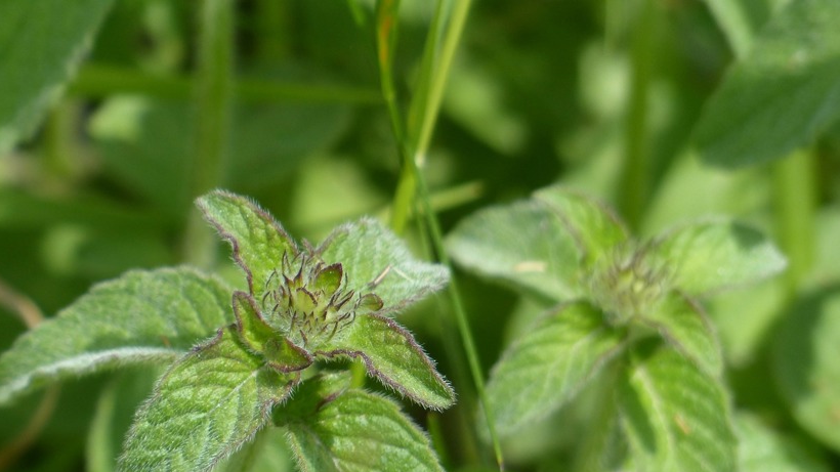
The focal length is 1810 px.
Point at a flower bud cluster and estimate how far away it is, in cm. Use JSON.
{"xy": [311, 299], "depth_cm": 22.6}
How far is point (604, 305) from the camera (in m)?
0.27
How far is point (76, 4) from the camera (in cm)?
29.6
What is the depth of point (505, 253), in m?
0.28
